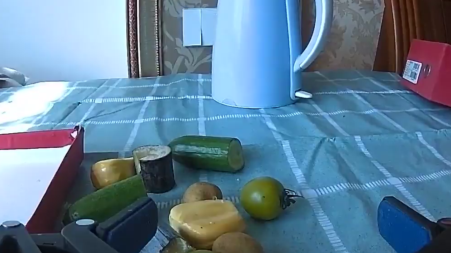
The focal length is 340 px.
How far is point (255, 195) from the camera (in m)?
0.250
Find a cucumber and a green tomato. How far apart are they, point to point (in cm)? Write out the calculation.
Cucumber: at (215, 153), depth ~ 31.6 cm
Green tomato: at (265, 197), depth ~ 24.8 cm
Gap in the image plane ~ 5.4 cm
Depth gap = 31.6 - 24.8 = 6.8 cm
Distance = sqrt(gap in the image plane**2 + depth gap**2) = sqrt(5.4**2 + 6.8**2) = 8.7 cm
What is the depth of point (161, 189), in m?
0.285
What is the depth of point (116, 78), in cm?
70.6
